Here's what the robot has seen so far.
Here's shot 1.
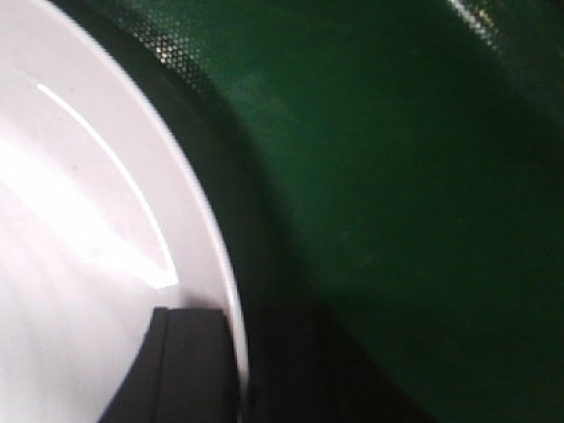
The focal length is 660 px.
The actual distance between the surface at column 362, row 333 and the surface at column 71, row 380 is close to 7.1cm.
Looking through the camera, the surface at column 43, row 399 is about 15.5cm away.
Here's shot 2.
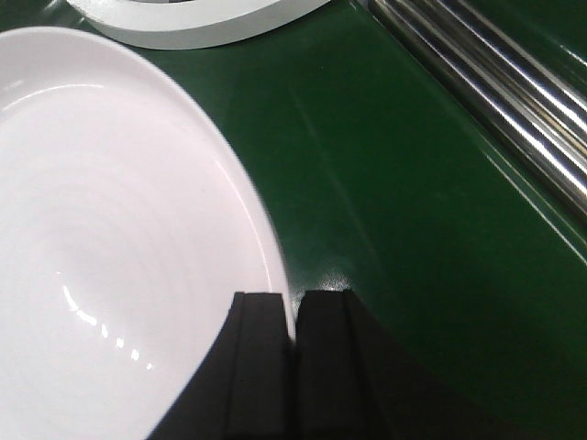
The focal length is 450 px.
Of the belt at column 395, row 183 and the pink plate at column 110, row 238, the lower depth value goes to the pink plate.
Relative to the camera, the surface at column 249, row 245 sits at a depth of 14.1cm.
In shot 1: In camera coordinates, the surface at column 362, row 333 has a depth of 12.6cm.
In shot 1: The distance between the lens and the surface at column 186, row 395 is 8.8cm.
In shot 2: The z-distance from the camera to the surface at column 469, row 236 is 34.8cm.
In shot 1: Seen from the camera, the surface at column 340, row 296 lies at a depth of 12.5cm.
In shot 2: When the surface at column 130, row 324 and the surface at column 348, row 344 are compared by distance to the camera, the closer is the surface at column 348, row 344.
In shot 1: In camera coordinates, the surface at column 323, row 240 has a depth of 12.4cm.
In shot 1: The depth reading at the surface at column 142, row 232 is 12.8cm.
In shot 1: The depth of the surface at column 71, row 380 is 15.2cm.
